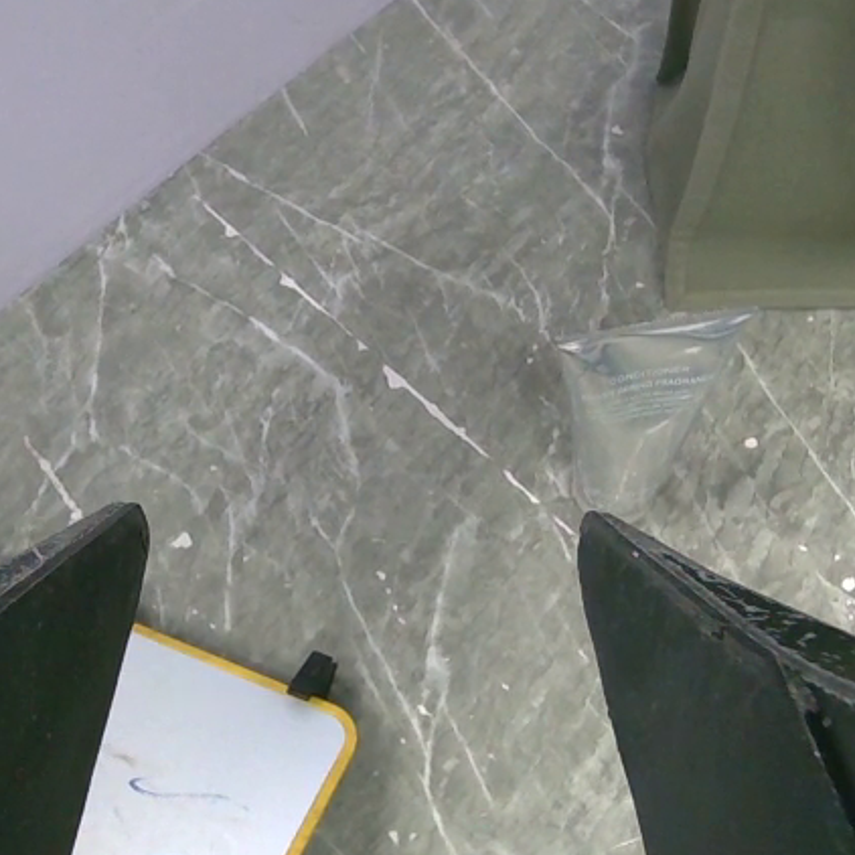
the translucent grey tube @ column 641, row 379 lateral side relative to the gripper	Right.
end effector lateral offset to the canvas bag @ column 835, row 116	Right 8.7 inches.
the canvas bag @ column 835, row 116 camera depth	14.8 inches.
jaw tips to the translucent grey tube @ column 641, row 379 forward along the gripper's axis	5.7 inches.
